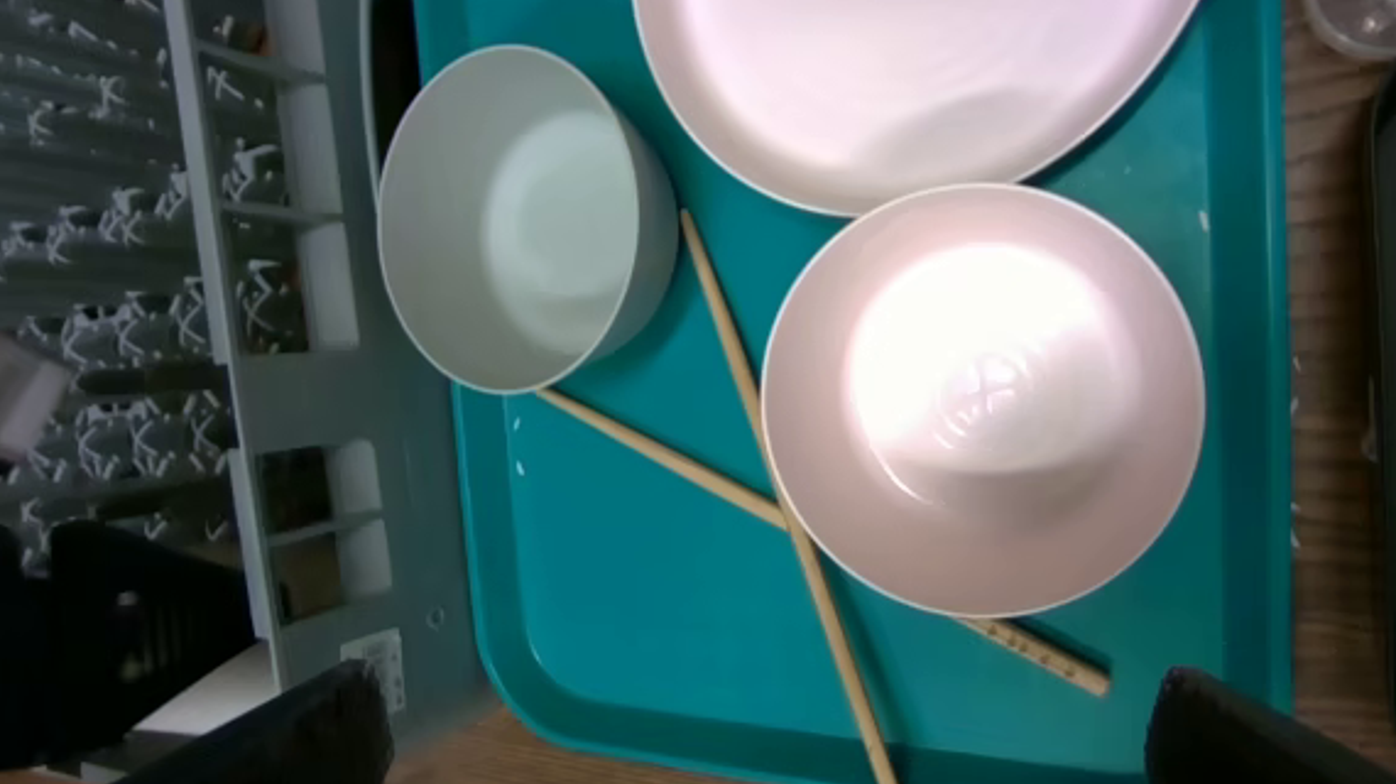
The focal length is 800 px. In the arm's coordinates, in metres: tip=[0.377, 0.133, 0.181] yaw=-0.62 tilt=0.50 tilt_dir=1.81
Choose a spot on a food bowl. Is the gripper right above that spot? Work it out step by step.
Food bowl: pixel (985, 390)
Spot straight below the gripper: (980, 468)
Error right in the picture ≈ 0.001 m
Error up in the picture ≈ 0.025 m
Picture right, in the arm's axes = (cos(yaw), sin(yaw)) = (cos(-0.62), sin(-0.62)) = (0.814, -0.581)
Picture up, in the arm's axes = (-sin(yaw), cos(yaw)) = (0.581, 0.814)
Move = error right × picture right + error up × picture up = 0.001 × (0.814, -0.581) + 0.025 × (0.581, 0.814) = (0.015, 0.020) m
New position = tip + move = (0.377, 0.133) + (0.015, 0.020) = (0.392, 0.153) m
Length of the move = √(0.015² + 0.020²) = 0.025 m
Lined up (within 0.02 m)? 0.025 ≥ 0.02, so no
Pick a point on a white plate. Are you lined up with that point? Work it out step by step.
White plate: pixel (865, 89)
Spot straight below the gripper: (980, 468)
Error right in the picture ≈ -0.041 m
Error up in the picture ≈ 0.124 m
Picture right, in the arm's axes = (cos(yaw), sin(yaw)) = (cos(-0.62), sin(-0.62)) = (0.814, -0.581)
Picture up, in the arm's axes = (-sin(yaw), cos(yaw)) = (0.581, 0.814)
Move = error right × picture right + error up × picture up = -0.041 × (0.814, -0.581) + 0.124 × (0.581, 0.814) = (0.039, 0.125) m
New position = tip + move = (0.377, 0.133) + (0.039, 0.125) = (0.416, 0.258) m
Length of the move = √(0.039² + 0.125²) = 0.131 m
Lined up (within 0.02 m)? 0.131 ≥ 0.02, so no
